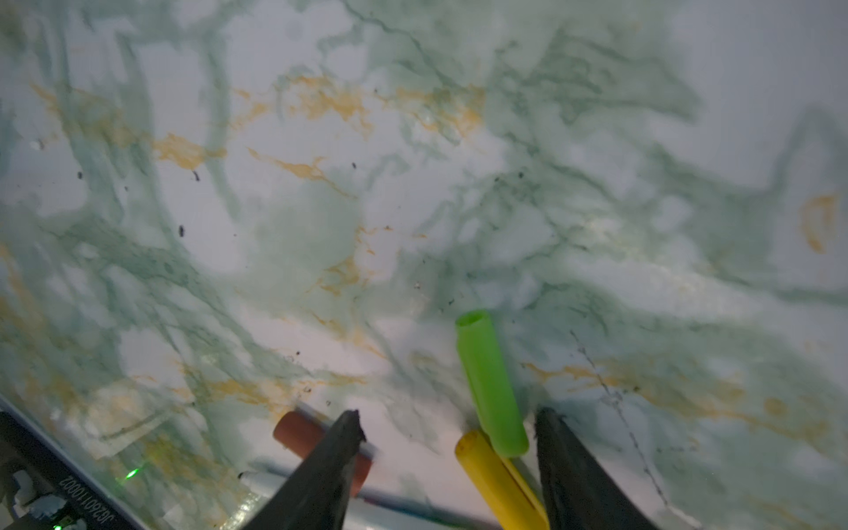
Q1. Suppose a gust pushed the yellow cap located at [496, 482] rightward in the camera's view. Would that bring it nearer to the brown cap located at [300, 436] side to side?
A1. No.

Q2. If the yellow cap located at [496, 482] is pushed straight away from the brown cap located at [300, 436], which way does the yellow cap located at [496, 482] slide in the image, left or right?
A2. Right.

